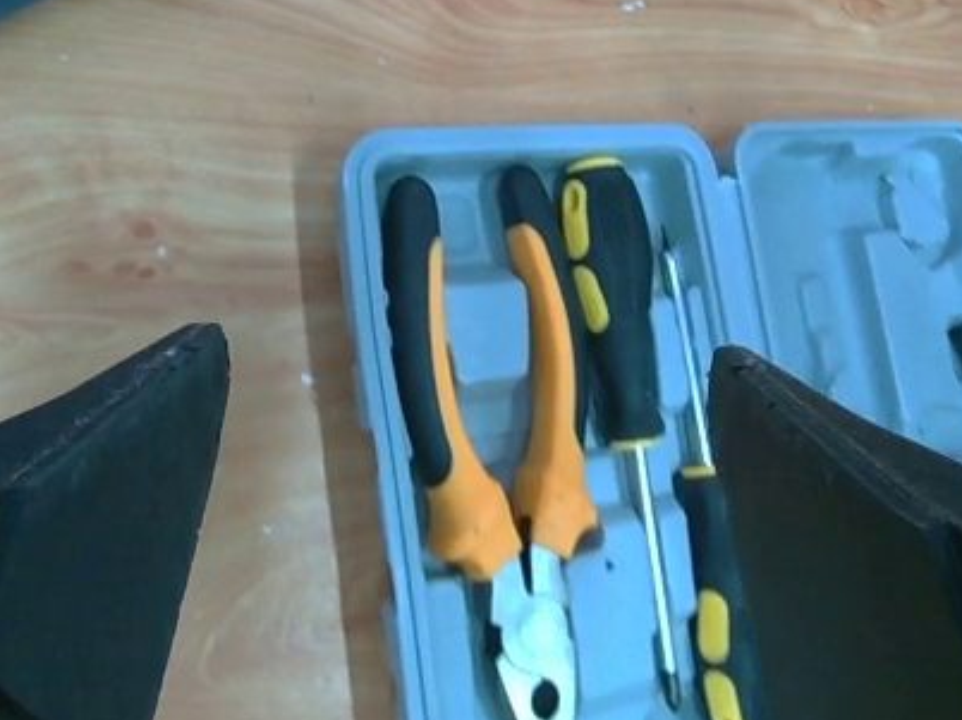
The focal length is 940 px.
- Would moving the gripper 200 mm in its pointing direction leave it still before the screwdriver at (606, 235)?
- no
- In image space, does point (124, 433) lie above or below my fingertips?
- below
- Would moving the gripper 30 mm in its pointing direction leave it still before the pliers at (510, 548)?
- no
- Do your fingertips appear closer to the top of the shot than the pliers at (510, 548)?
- yes
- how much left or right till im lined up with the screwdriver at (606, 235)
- right: 38 mm
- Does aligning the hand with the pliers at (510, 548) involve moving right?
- yes
